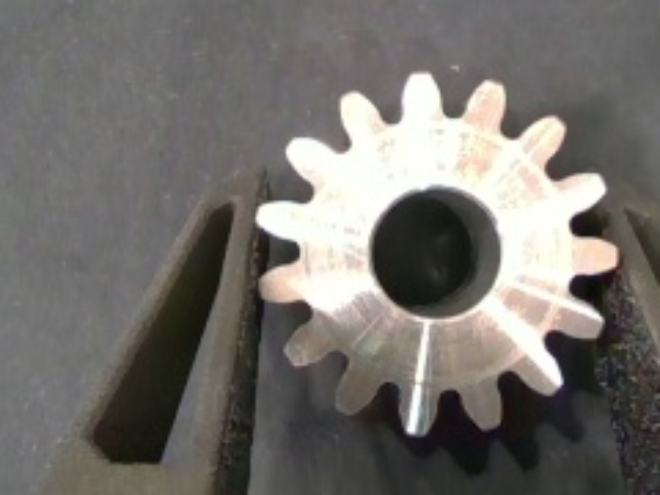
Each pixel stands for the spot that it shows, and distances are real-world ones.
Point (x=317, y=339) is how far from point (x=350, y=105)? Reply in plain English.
About 1.2 inches, straight-line.
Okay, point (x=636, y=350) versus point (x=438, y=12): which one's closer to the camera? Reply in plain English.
Point (x=636, y=350), it seems.
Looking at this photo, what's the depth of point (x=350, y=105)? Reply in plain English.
Approximately 4.5 inches.
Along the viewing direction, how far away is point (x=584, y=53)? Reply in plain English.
About 5.1 inches from the camera.
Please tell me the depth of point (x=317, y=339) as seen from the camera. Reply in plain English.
The camera is 4.4 inches from point (x=317, y=339).
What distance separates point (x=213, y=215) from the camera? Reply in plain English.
Approximately 4.4 inches.
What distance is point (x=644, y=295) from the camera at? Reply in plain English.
3.8 inches.
